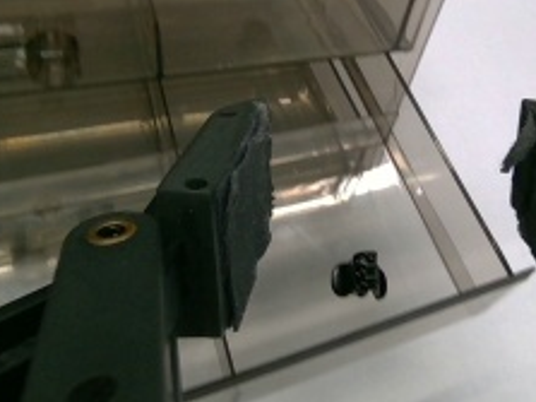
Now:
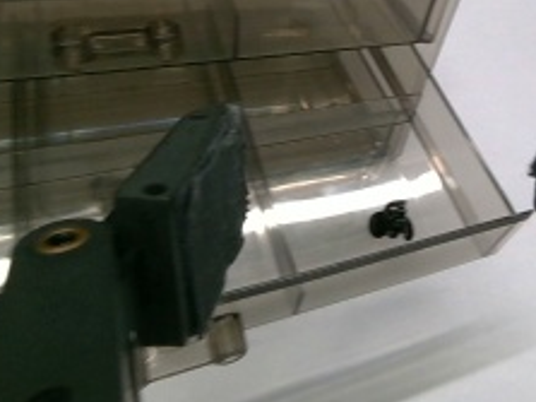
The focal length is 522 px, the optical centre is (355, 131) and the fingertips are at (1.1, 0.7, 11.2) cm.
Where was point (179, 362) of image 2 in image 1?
out of view
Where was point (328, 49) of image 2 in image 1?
[295, 61]
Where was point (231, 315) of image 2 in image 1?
out of view
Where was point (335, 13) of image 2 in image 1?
[301, 17]
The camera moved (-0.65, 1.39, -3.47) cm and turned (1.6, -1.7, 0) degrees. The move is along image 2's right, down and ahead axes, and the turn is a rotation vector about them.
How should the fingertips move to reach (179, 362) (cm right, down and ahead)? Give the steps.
In image 1: out of view, so can't triangulate
Depth by eye ≈ 12.7 cm
Right of the camera = (x - centre x) * depth / focal length = (179 - 355) * 12.7 / 522 = -4.3 cm
Down from the camera = (y - centre y) * depth / focal length = (362 - 131) * 12.7 / 522 = 5.6 cm
Offset = (right, down, depth) - fingertips = (-4.3, 5.6, 12.7) - (1.1, 0.7, 11.2) = (-5.4, 4.9, 1.5) cm
Is that point where the fingertips would close? no
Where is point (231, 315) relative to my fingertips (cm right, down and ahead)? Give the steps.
In image 1: out of view, so can't triangulate
Depth by eye ≈ 13.9 cm
Right of the camera = (x - centre x) * depth / focal length = (231 - 355) * 13.9 / 522 = -3.3 cm
Down from the camera = (y - centre y) * depth / focal length = (315 - 131) * 13.9 / 522 = 4.9 cm
Offset = (right, down, depth) - fingertips = (-3.3, 4.9, 13.9) - (1.1, 0.7, 11.2) = (-4.4, 4.2, 2.7) cm
Is that point where the fingertips would close? no
